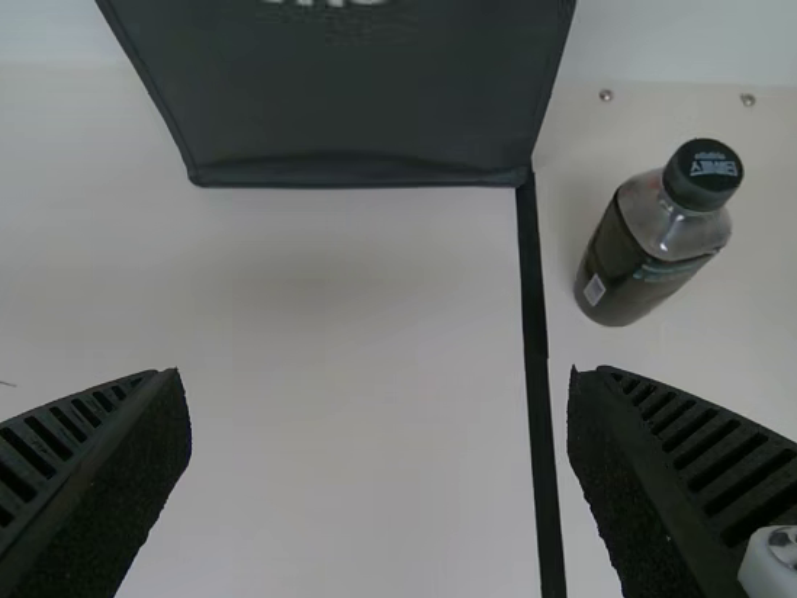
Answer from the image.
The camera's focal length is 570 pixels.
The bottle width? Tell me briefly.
I'd estimate 7.2 cm.
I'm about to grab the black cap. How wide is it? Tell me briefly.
Roughly 3.8 cm.
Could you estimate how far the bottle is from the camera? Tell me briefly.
Its depth is about 34.1 cm.
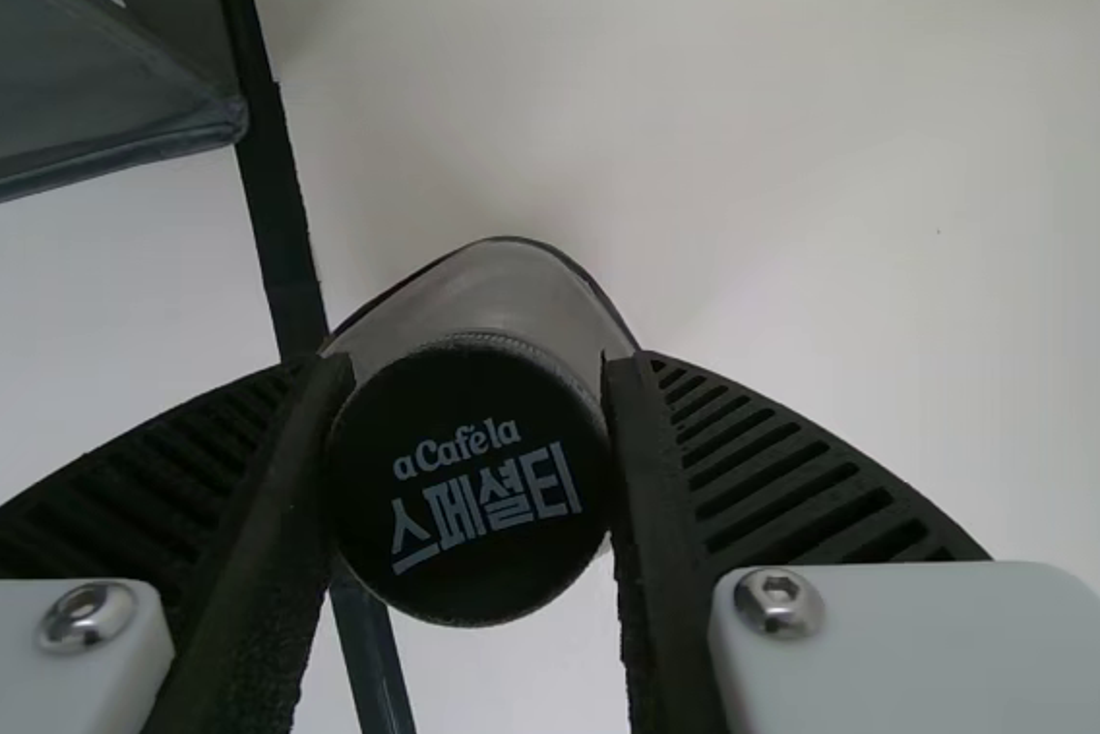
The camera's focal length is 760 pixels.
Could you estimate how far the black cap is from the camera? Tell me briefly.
Its depth is about 9.8 cm.
